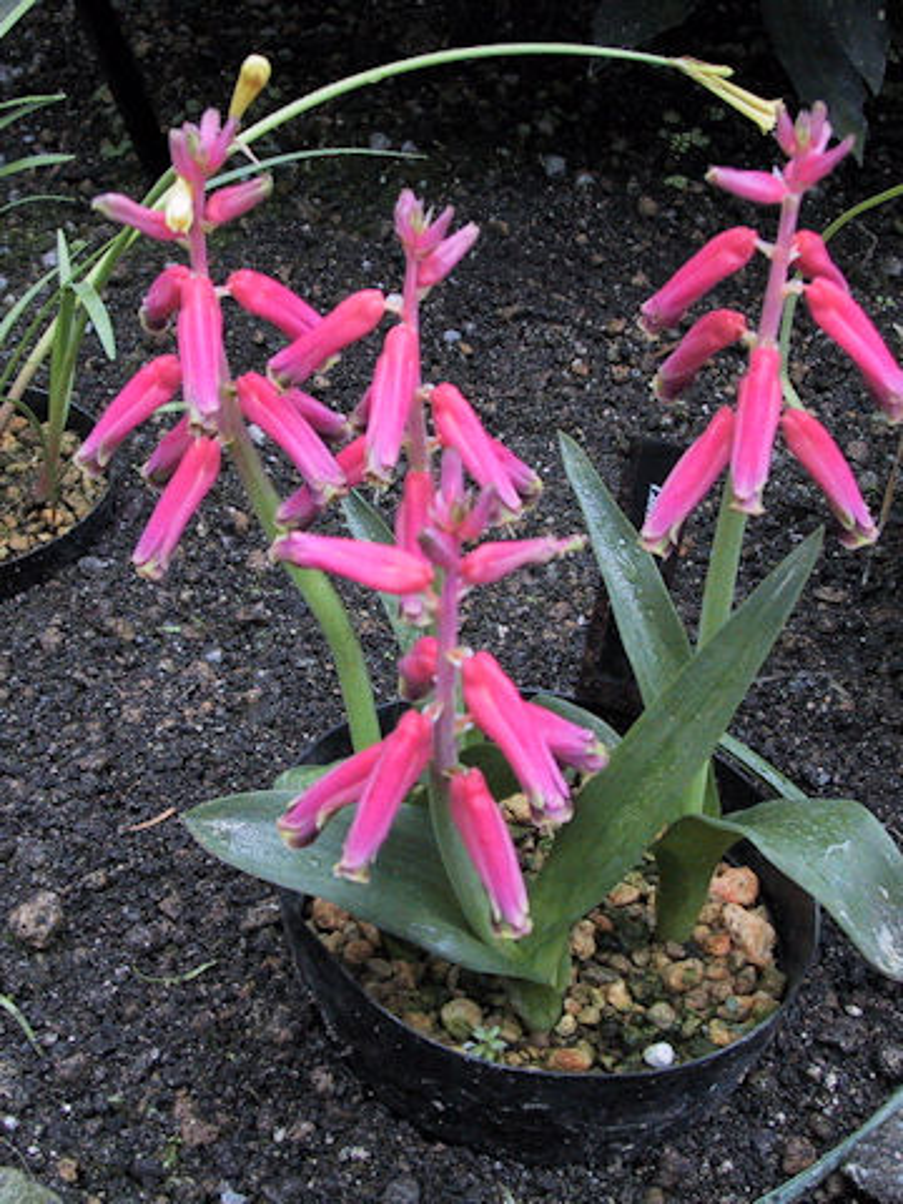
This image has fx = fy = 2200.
- What's the grasp width for the pink tubular flower at x=515, y=736 in cm? Round it.
- Approximately 1 cm
- Teleop here, how wide is the flower raceme at x=761, y=342 so I can set the jaws in cm? Round it.
- Approximately 7 cm
- Quick one: depth of the green stem at x=314, y=600 in cm? Round it.
- Approximately 64 cm
- The length of the pink tubular flower at x=515, y=736 is what in cm? Round it.
- Approximately 5 cm
